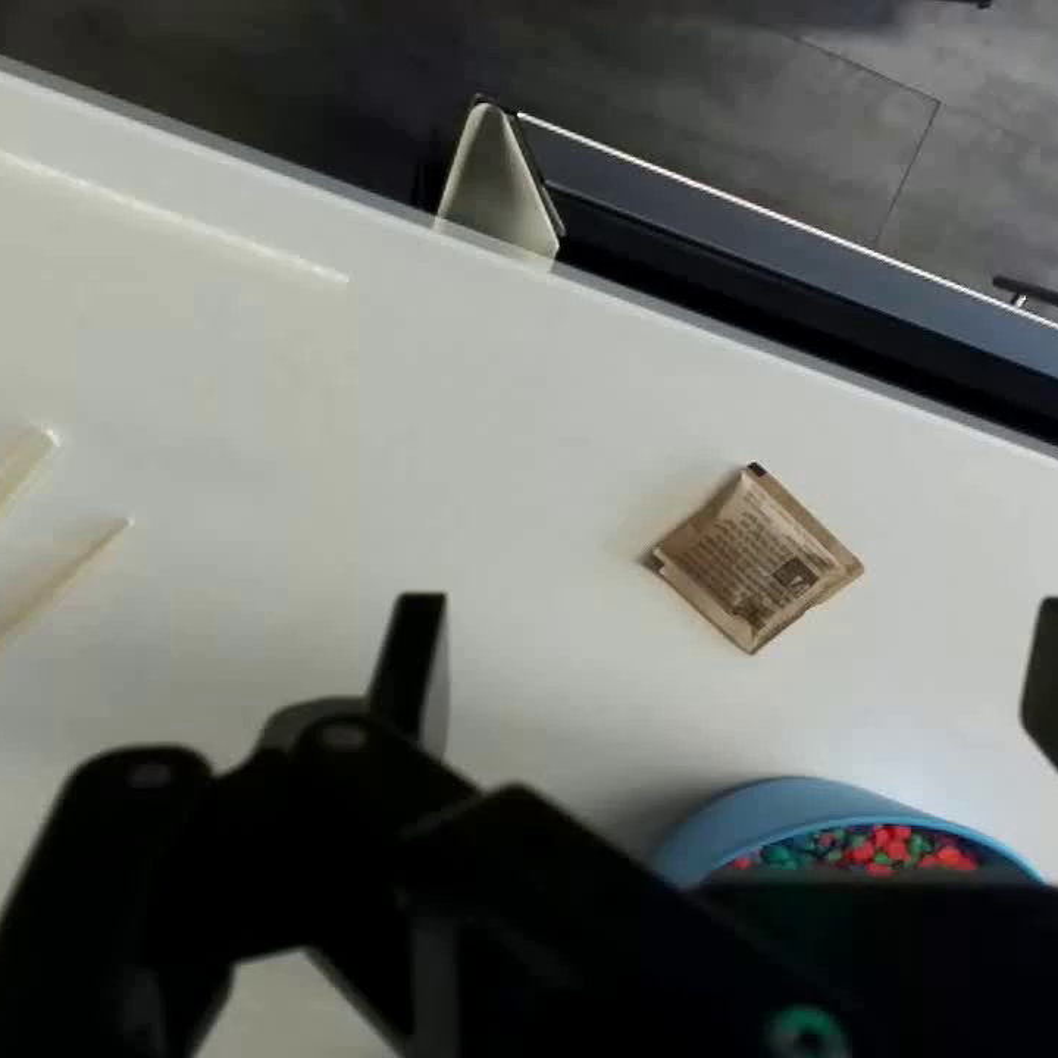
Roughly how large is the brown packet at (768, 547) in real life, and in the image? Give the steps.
True span ≈ 5.0 cm
Opposite edges: (704, 615), (805, 510)
Apparent span = √((805 − 704)² + (615 − 510)²) = 146 px
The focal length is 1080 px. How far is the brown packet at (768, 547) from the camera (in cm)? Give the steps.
Depth = focal length × true span ÷ apparent span = 1080 × 5.0 ÷ 146 = 37.0 cm
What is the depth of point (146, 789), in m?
0.104
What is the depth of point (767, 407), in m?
0.355
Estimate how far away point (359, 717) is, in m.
0.120
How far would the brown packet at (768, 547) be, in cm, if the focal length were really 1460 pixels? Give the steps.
Depth = focal length × true span ÷ apparent span = 1460 × 5.0 ÷ 146 = 50.0 cm
